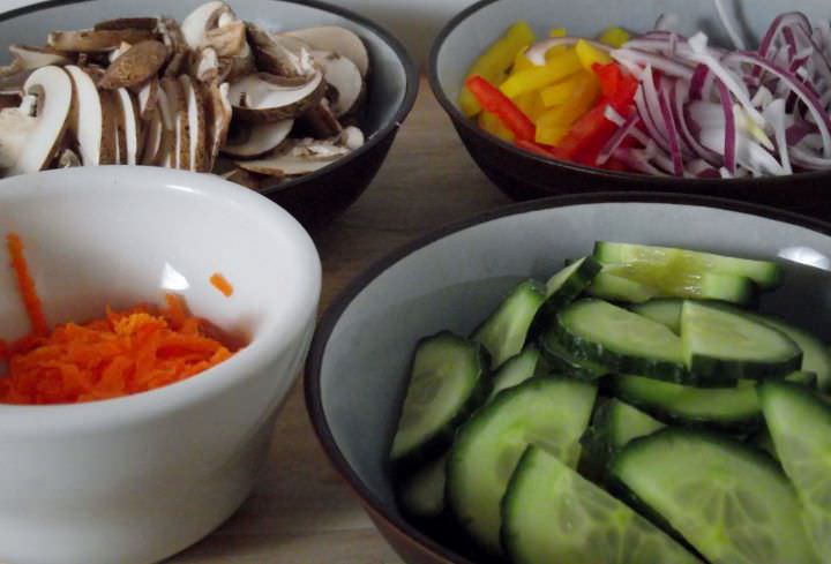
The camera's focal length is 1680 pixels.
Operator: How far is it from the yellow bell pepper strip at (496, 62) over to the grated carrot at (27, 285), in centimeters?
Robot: 19.2 cm.
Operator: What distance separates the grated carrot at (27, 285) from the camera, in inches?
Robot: 15.7 in.
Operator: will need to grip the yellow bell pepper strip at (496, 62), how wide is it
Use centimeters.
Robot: 0.9 cm.
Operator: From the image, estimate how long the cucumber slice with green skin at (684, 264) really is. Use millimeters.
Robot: 45 mm.
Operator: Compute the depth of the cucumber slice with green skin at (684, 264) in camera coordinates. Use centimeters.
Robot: 40.7 cm.
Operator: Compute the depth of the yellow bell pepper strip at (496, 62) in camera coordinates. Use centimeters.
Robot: 53.3 cm.
